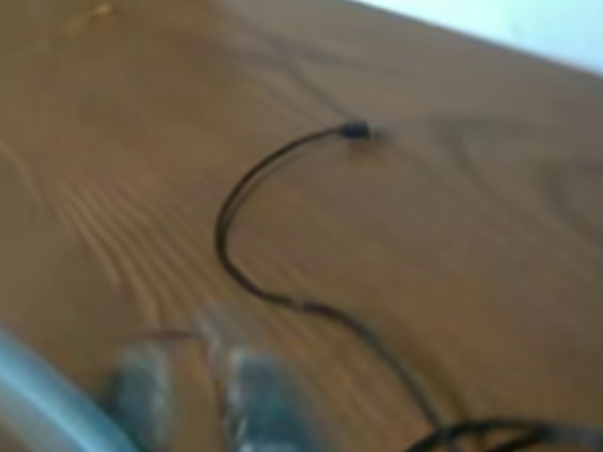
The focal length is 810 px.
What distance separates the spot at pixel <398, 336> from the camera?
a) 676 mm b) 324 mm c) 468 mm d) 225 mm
c) 468 mm
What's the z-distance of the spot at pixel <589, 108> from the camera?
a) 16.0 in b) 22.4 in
b) 22.4 in
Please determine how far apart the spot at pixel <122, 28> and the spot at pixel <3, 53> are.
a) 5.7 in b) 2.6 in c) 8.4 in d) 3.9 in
a) 5.7 in
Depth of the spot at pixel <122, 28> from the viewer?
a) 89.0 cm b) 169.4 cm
a) 89.0 cm
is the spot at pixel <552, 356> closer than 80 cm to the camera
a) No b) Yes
b) Yes
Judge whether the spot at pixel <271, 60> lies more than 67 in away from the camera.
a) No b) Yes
a) No
